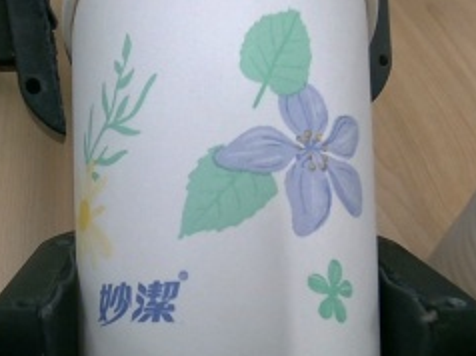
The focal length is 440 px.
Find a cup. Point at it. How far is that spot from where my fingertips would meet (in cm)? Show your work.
Where the fingertips would meet: at (213, 262), depth ≈ 11.2 cm
Cup: at (227, 247), depth ≈ 6.7 cm
Forward = object depth - fingertip depth = 6.7 - 11.2 = -4.5 cm
Right of the fingertips ≈ -0.1 cm
Down from the fingertips ≈ -0.5 cm
Total distance = √(forward² + right² + down²) = √((-4.5)² + (-0.1)² + (-0.5)²) = 4.5 cm
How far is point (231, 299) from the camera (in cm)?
6.7
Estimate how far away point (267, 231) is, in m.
0.067
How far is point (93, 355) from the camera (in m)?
0.077
